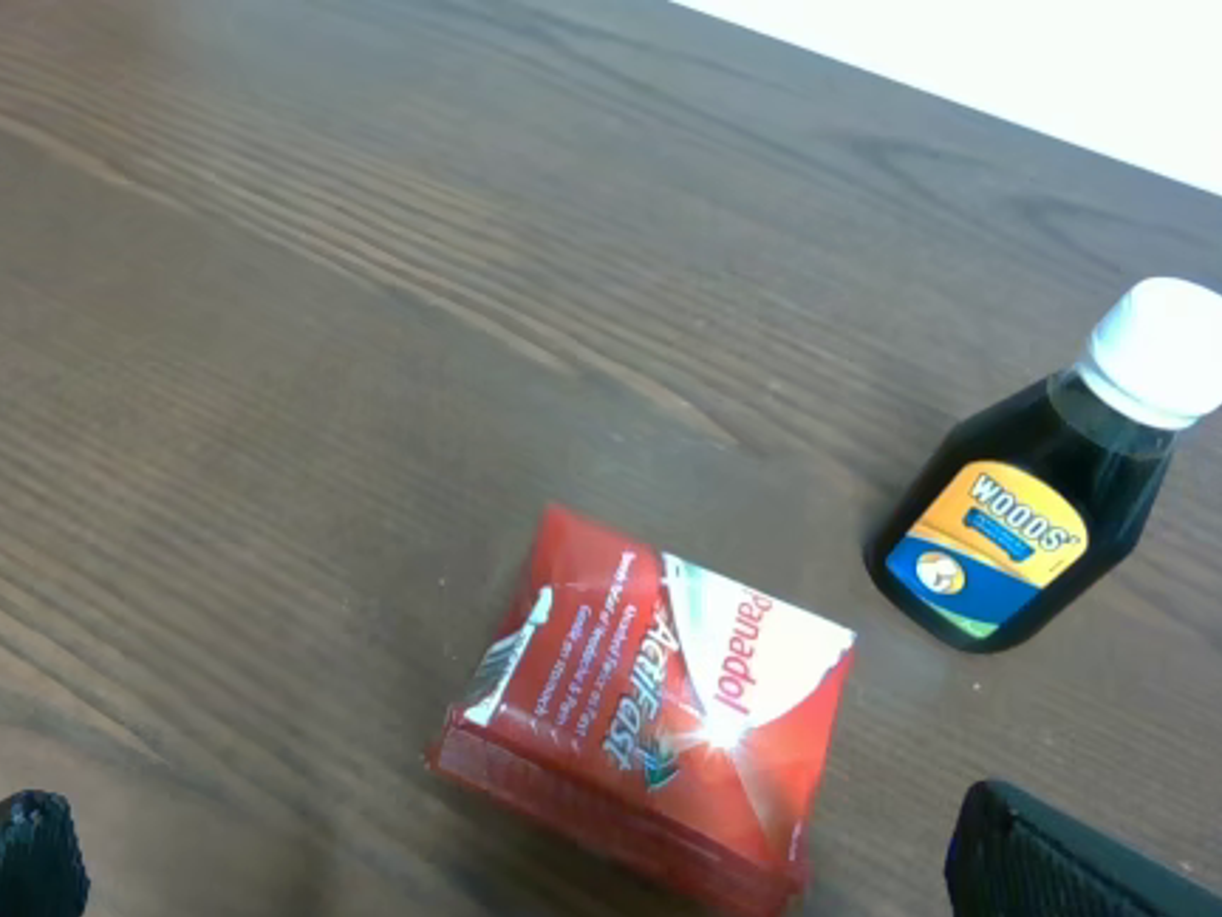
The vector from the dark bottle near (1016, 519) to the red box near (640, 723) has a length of 11.5 centimetres.
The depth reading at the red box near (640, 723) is 20.3 centimetres.
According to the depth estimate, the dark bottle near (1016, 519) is 23.4 centimetres from the camera.
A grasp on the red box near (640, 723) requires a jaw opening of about 7.9 centimetres.
